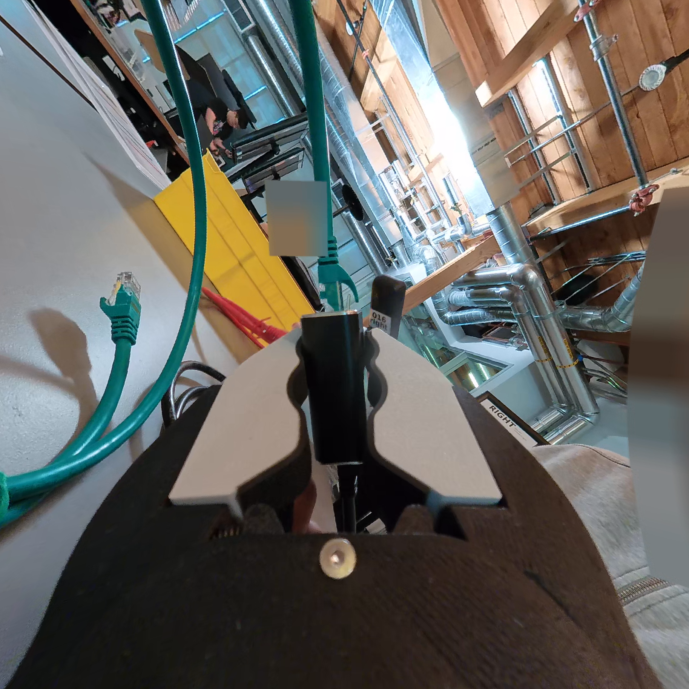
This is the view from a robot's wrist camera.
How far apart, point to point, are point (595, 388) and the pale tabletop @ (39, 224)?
distance from point (595, 388) to the pale tabletop @ (39, 224) is roughly 411 cm
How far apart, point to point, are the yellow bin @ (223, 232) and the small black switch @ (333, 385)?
distance from the yellow bin @ (223, 232) to the small black switch @ (333, 385) is roughly 40 cm
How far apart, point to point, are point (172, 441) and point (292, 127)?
distance from point (172, 441) to point (292, 127) is roughly 129 cm
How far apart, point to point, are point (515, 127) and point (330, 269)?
distance from point (515, 127) to point (330, 269) is roughly 386 cm
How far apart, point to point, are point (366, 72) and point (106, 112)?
distance from point (366, 72) to point (106, 112) is roughly 490 cm
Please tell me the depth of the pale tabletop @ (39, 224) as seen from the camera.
Along the camera's viewing axis, the pale tabletop @ (39, 224) is 16 cm out.
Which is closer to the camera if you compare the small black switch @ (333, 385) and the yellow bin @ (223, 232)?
Between the small black switch @ (333, 385) and the yellow bin @ (223, 232), the one closer to the camera is the small black switch.
